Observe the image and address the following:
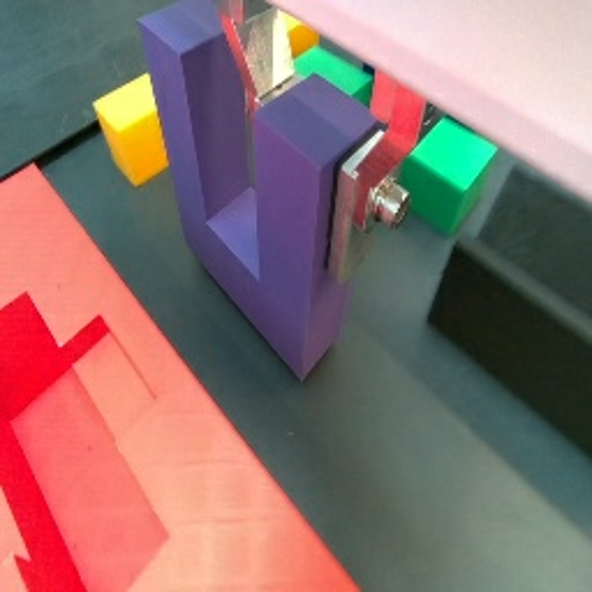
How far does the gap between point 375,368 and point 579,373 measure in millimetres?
88

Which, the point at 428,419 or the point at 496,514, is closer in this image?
the point at 496,514

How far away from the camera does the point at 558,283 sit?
20.4 cm

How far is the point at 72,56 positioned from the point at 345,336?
0.270 metres

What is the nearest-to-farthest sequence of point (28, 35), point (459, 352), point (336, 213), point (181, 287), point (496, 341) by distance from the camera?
point (336, 213) < point (496, 341) < point (459, 352) < point (181, 287) < point (28, 35)

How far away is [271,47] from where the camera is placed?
0.465ft

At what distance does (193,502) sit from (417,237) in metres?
0.188

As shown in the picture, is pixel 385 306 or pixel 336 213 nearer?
pixel 336 213

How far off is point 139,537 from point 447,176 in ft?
0.713

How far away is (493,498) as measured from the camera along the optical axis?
162mm

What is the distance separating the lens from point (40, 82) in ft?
0.893

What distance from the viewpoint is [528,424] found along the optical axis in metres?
0.178

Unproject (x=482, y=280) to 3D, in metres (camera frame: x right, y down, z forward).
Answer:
(0.090, -0.006, 0.168)

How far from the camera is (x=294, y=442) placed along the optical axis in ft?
0.573

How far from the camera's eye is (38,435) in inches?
6.62

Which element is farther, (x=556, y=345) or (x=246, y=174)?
(x=246, y=174)

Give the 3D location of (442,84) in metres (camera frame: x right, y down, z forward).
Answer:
(0.028, -0.029, 0.066)

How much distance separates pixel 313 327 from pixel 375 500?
6.5 centimetres

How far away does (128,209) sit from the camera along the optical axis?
0.834 feet

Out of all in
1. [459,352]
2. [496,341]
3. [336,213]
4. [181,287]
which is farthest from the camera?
[181,287]

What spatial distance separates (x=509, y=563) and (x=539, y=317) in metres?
0.079

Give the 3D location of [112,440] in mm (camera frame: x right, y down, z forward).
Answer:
(-82, 49, 167)

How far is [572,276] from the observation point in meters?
0.201
